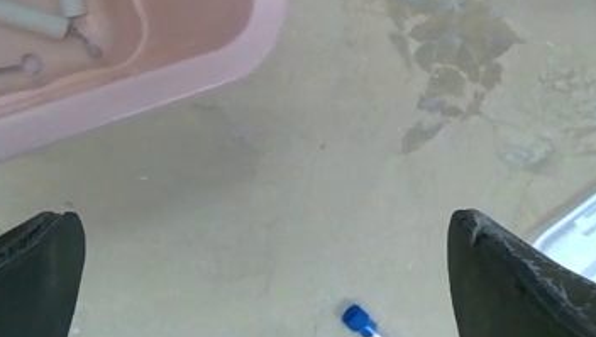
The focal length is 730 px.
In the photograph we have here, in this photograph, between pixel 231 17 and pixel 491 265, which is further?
pixel 231 17

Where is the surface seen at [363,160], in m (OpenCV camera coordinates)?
(0.037, -0.005, 0.416)

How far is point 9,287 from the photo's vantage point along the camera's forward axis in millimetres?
112

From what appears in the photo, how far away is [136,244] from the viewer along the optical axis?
35.9 centimetres

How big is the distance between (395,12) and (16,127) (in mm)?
277

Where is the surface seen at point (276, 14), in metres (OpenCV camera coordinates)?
(-0.007, -0.049, 0.230)

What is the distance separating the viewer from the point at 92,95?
0.205m

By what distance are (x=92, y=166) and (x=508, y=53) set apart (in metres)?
0.272

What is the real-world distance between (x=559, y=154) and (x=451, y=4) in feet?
0.423

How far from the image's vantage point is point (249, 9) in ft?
0.749

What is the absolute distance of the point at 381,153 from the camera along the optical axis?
422mm

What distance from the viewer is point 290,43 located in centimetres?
39.4

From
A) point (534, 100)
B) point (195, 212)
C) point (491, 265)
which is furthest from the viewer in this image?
point (534, 100)

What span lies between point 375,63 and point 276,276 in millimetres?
133

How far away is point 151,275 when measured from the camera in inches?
14.29

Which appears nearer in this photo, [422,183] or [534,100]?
[422,183]

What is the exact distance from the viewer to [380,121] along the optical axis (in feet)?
1.382

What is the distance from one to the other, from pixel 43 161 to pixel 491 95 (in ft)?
0.894

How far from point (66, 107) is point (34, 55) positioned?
146mm

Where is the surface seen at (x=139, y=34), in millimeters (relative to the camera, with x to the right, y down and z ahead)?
(-73, -62, 332)

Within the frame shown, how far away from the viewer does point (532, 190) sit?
18.70 inches

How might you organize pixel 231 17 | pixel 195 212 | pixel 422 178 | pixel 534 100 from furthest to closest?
pixel 534 100 > pixel 422 178 > pixel 195 212 > pixel 231 17

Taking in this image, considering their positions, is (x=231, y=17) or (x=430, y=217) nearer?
(x=231, y=17)
